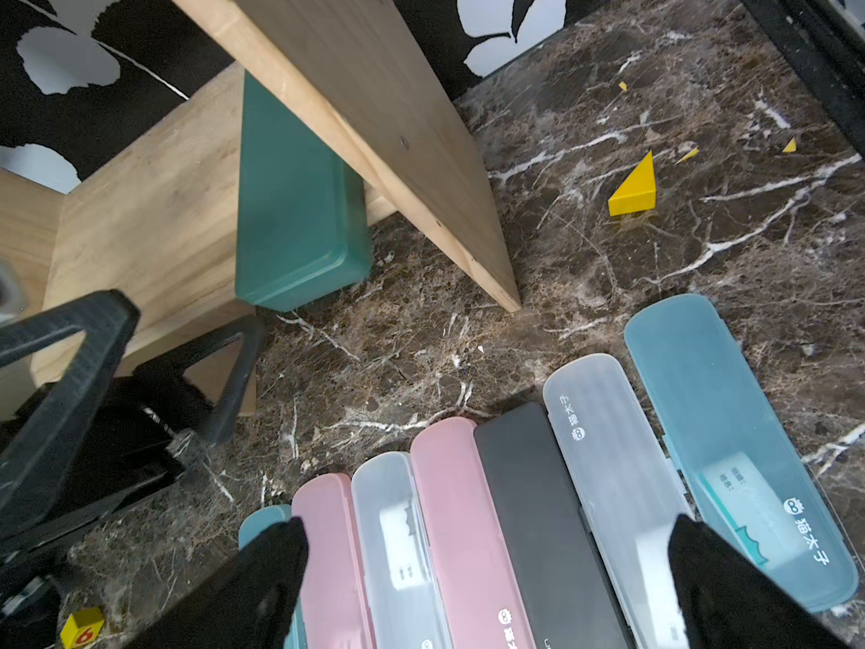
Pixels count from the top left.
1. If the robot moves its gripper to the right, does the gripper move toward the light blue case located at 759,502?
Yes
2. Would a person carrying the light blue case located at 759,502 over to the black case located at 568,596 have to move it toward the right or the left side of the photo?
Left
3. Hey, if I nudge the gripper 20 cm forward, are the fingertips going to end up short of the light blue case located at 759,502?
No
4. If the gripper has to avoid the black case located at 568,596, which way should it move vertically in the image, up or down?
Up
